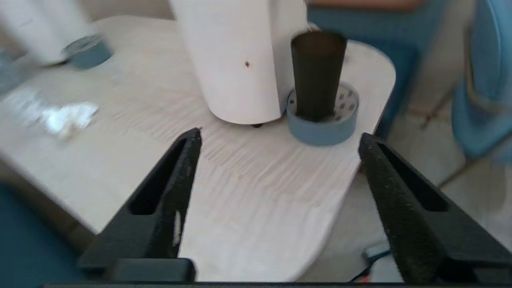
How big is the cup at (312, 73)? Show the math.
True size: about 14.0 cm
Opposite edges: (304, 119), (321, 30)
Apparent size = sqrt((321 - 304)^2 + (119 - 30)^2) = 91 px
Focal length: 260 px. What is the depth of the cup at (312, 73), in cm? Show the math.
Distance = focal length * true size / apparent size = 260 * 14.0 / 91 = 40.0 cm
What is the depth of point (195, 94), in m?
0.653
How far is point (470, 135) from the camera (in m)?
0.824
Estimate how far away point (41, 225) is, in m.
0.821
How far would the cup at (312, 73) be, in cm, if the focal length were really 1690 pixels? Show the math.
Distance = focal length * true size / apparent size = 1690 * 14.0 / 91 = 260.0 cm
